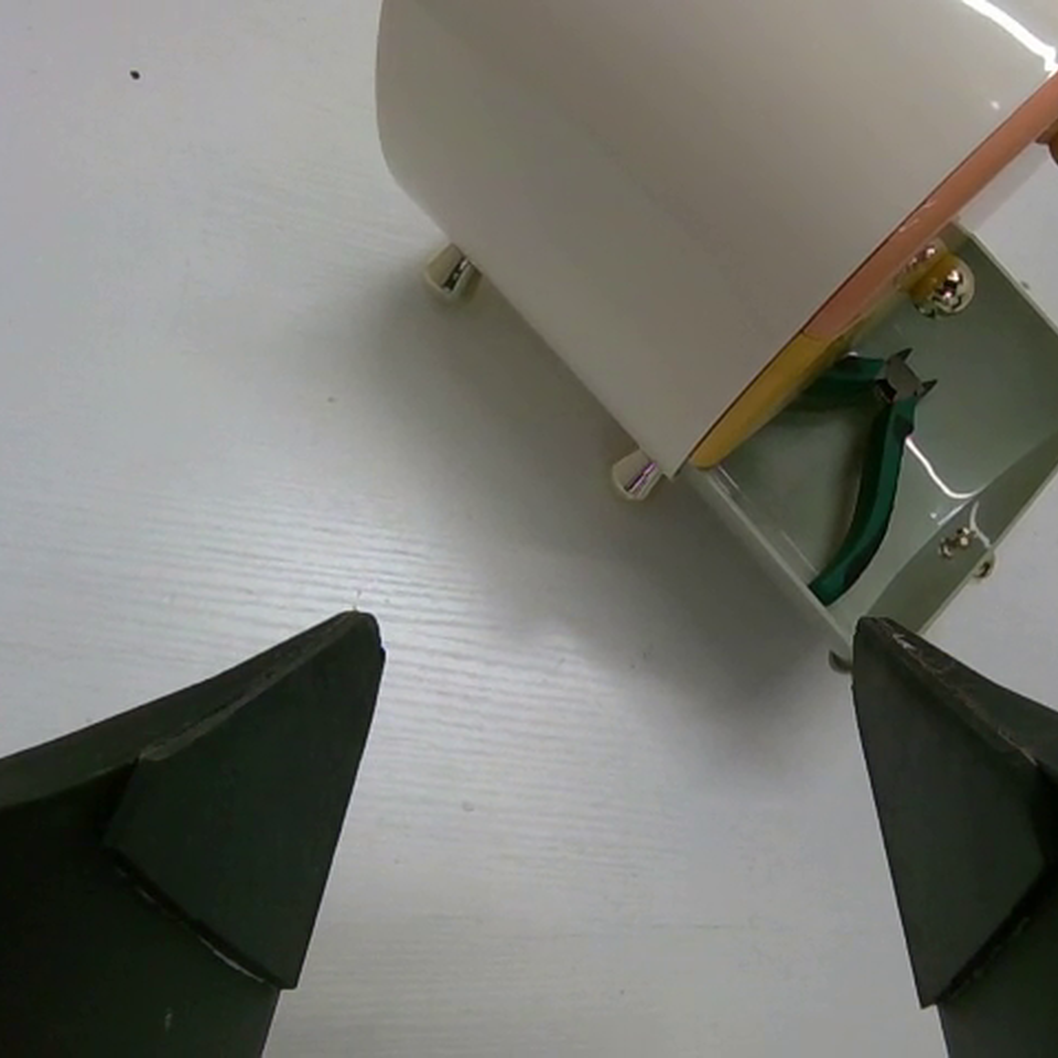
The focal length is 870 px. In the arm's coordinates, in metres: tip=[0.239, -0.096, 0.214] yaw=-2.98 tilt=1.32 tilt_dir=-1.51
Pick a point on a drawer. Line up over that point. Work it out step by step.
Drawer: at (1037, 380)
Going straight down, the gripper lands at: (419, 785)
Error right in the picture ≈ 0.250 m
Error up in the picture ≈ 0.187 m
Picture right, in the arm's axes = (cos(yaw), sin(yaw)) = (cos(-2.98), sin(-2.98)) = (-0.987, -0.161)
Picture up, in the arm's axes = (-sin(yaw), cos(yaw)) = (0.161, -0.987)
Move = error right × picture right + error up × picture up = 0.250 × (-0.987, -0.161) + 0.187 × (0.161, -0.987) = (-0.217, -0.225) m
New position = tip + move = (0.239, -0.096) + (-0.217, -0.225) = (0.022, -0.321) m
Distance to move = √((-0.217)² + (-0.225)²) = 0.313 m
Lined up already (within 0.02 m)? 0.313 ≥ 0.02, so no
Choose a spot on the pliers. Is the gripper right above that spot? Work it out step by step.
Pliers: at (882, 490)
Going straight down, the gripper lands at: (419, 785)
Error right in the picture ≈ 0.177 m
Error up in the picture ≈ 0.128 m
Picture right, in the arm's axes = (cos(yaw), sin(yaw)) = (cos(-2.98), sin(-2.98)) = (-0.987, -0.161)
Picture up, in the arm's axes = (-sin(yaw), cos(yaw)) = (0.161, -0.987)
Move = error right × picture right + error up × picture up = 0.177 × (-0.987, -0.161) + 0.128 × (0.161, -0.987) = (-0.154, -0.155) m
New position = tip + move = (0.239, -0.096) + (-0.154, -0.155) = (0.085, -0.251) m
Distance to move = √((-0.154)² + (-0.155)²) = 0.218 m
Lined up (within 0.02 m)? 0.218 ≥ 0.02, so no
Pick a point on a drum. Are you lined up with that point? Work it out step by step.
Drum: at (660, 199)
Going straight down, the gripper lands at: (419, 785)
Error right in the picture ≈ 0.020 m
Error up in the picture ≈ 0.129 m
Picture right, in the arm's axes = (cos(yaw), sin(yaw)) = (cos(-2.98), sin(-2.98)) = (-0.987, -0.161)
Picture up, in the arm's axes = (-sin(yaw), cos(yaw)) = (0.161, -0.987)
Move = error right × picture right + error up × picture up = 0.020 × (-0.987, -0.161) + 0.129 × (0.161, -0.987) = (0.001, -0.131) m
New position = tip + move = (0.239, -0.096) + (0.001, -0.131) = (0.240, -0.227) m
Distance to move = √(0.001² + (-0.131)²) = 0.131 m
Lined up (within 0.02 m)? 0.131 ≥ 0.02, so no
